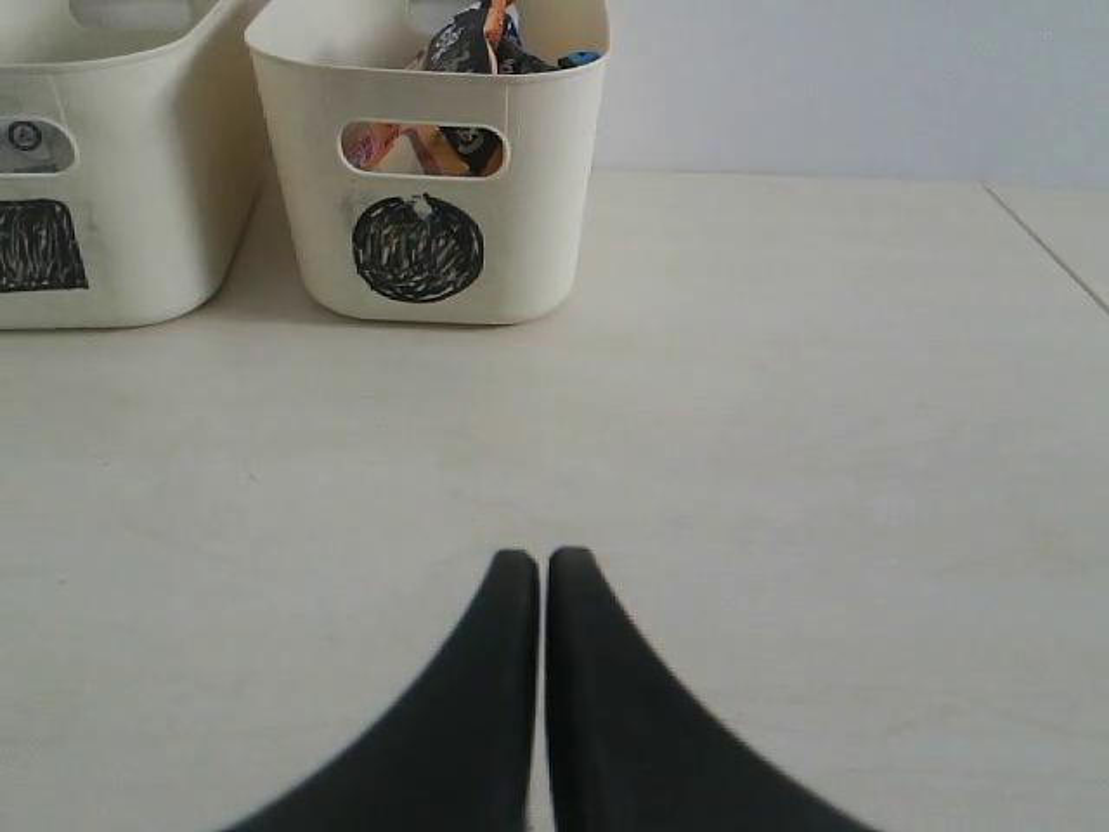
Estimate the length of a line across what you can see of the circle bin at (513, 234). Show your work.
True span: about 15.8 cm
Edges: (276, 162), (591, 162)
Span in pixels = 591 - 276 = 315 px
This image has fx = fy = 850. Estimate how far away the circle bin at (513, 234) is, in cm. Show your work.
Distance from the camera = focal length * true span / span in pixels = 850 * 15.8 / 315 = 42.6 cm
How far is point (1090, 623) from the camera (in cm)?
32.7
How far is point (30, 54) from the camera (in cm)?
56.3
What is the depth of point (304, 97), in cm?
39.3
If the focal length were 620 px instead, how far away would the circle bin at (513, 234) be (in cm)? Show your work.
Distance from the camera = focal length * true span / span in pixels = 620 * 15.8 / 315 = 31.1 cm
